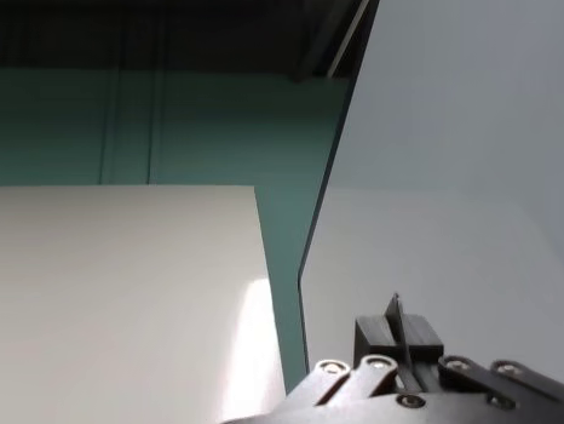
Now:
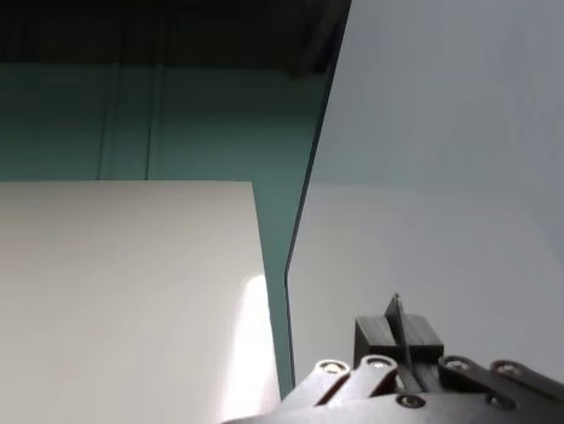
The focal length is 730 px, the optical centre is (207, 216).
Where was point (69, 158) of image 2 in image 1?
[70, 162]
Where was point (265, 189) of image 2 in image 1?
[267, 194]
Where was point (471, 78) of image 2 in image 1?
[521, 83]
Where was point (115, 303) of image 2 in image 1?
[119, 308]
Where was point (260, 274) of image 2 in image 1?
[263, 277]
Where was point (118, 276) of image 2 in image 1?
[121, 282]
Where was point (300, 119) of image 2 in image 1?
[304, 124]
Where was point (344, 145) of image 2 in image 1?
[367, 151]
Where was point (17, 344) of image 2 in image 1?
[21, 350]
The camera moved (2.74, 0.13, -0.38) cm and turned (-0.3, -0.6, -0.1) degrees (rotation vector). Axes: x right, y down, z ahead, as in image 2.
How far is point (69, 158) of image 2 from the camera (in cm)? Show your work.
Same point in image 1: (70, 162)
Lens distortion: small
Without the rotation = (70, 162) rotated by (0.3, 0.6, 0.1) degrees = (78, 158)
Shift in x = 78 - 69 = 9 px, too small to triangulate
Depth by eye ≈ 207.5 cm
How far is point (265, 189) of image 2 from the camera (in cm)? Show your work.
Same point in image 1: (267, 194)
Lens distortion: small
Without the rotation = (267, 194) rotated by (0.3, 0.6, 0.1) degrees = (275, 190)
Shift in x = 275 - 265 = 10 px
Pixels from centre = 275 - 207 = 68 px
Depth = (focal length · move right - pixels from centre · move ahead) / shift = (730 · 2.74 - 68 · (-0.38)) / 10 = (2000.2 - (-25.84)) / 10 = 2026.04 / 10 = 202.6 cm
